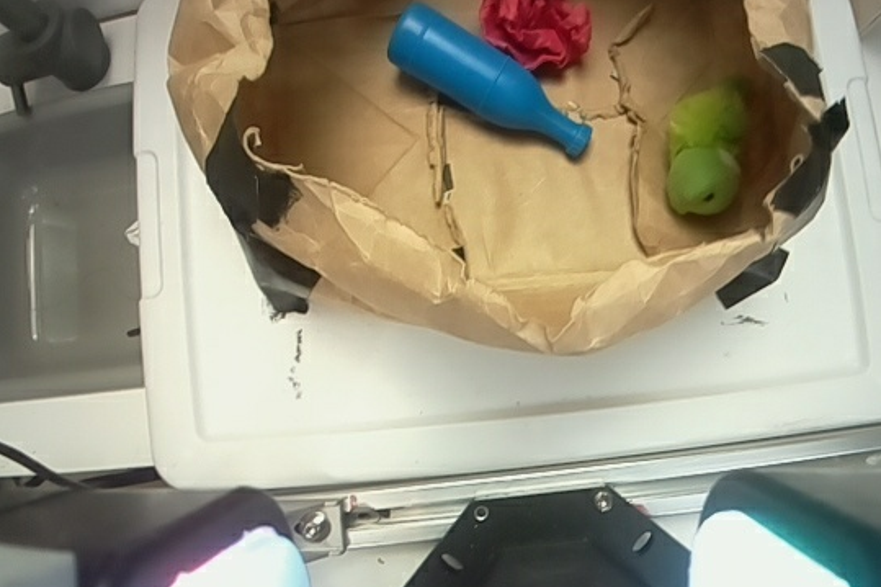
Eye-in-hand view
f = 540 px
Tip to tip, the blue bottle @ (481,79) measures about 11.4 cm.
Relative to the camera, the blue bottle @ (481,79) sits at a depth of 26.6 cm.
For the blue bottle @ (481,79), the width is 3.2 cm.
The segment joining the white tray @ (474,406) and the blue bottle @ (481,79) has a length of 16.5 cm.
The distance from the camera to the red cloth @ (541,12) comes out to 26.6 cm.
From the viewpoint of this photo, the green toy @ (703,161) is 25.5 cm away.
